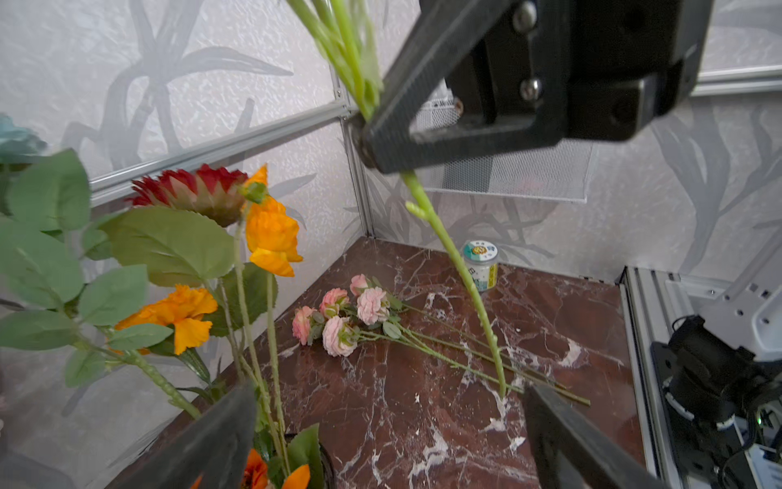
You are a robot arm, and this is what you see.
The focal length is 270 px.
i need the depth for the stem at pixel <270, 298>
I need it in centimeters. Just the number.
24.8
For the next grasp on the stem at pixel <270, 298>, shift left or shift right?
left
